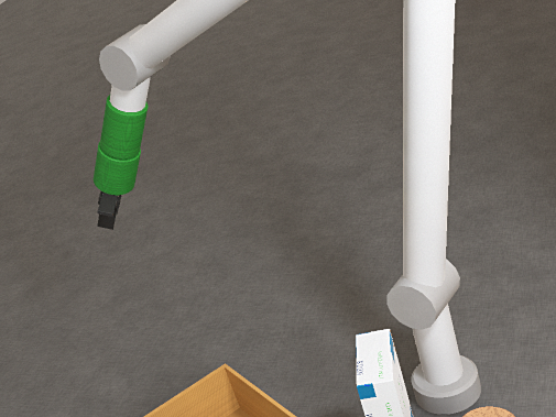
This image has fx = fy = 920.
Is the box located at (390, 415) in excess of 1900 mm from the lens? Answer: nope
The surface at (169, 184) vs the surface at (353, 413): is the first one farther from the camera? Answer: yep
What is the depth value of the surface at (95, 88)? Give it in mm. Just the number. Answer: 2716
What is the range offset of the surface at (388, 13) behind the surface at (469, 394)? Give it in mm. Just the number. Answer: 1431
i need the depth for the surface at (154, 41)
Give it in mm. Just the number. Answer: 1107
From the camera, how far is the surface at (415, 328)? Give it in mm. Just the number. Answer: 1082
